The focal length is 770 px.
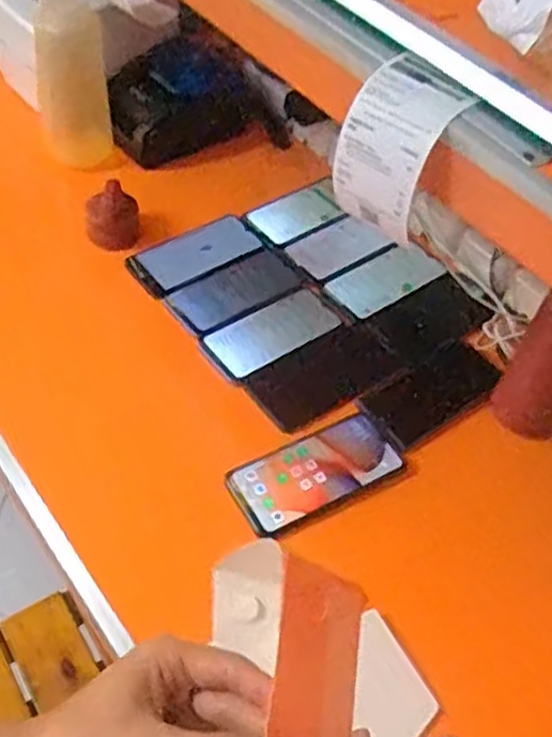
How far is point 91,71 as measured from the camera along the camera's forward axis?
97.8 cm

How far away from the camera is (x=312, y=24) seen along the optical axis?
0.92 meters

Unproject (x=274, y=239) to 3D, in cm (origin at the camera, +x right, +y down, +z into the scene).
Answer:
(-0.2, -15.8, 93.9)

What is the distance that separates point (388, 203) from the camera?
23.70 inches

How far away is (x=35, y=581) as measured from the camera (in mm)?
1464

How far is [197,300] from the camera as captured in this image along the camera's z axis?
85.8 centimetres

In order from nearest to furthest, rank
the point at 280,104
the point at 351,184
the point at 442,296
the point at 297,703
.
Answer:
the point at 297,703
the point at 351,184
the point at 442,296
the point at 280,104

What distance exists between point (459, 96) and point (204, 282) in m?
0.39

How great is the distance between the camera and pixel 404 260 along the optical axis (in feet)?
2.97

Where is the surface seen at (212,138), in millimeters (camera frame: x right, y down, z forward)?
(-88, -317, 1056)

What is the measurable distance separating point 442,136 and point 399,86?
5.7 centimetres

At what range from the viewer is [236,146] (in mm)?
1069

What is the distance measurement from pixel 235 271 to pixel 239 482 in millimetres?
287

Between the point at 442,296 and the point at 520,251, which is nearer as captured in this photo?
the point at 520,251

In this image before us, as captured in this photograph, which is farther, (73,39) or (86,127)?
(86,127)

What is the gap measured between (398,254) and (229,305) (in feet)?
0.69

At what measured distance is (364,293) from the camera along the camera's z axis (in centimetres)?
88.5

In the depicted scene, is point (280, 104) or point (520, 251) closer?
point (520, 251)

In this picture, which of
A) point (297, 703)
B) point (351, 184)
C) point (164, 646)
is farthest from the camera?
point (351, 184)

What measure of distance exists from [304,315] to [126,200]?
24.4 cm

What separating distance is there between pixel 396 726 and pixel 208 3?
772 millimetres

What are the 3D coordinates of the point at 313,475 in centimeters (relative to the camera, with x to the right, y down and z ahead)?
(3.6, 10.3, 74.5)

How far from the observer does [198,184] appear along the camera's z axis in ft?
3.59
